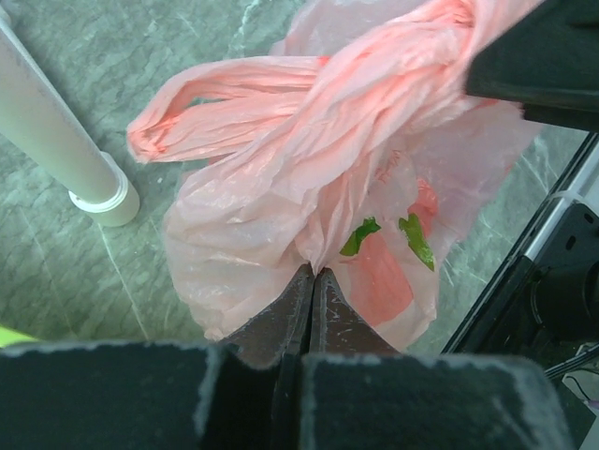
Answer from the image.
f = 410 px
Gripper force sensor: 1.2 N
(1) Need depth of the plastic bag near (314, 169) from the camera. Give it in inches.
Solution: 5.4 inches.
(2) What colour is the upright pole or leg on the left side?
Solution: White.
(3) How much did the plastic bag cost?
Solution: I can't tell from the photo.
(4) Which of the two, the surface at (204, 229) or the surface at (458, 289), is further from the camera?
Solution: The surface at (458, 289).
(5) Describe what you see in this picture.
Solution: A dark gripper is at a thin, translucent pinkish plastic bag with some green and reddish things showing through it, above a grey-green marbled surface with a white leg or pole standing on the left.
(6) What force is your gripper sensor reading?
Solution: 1.2 N.
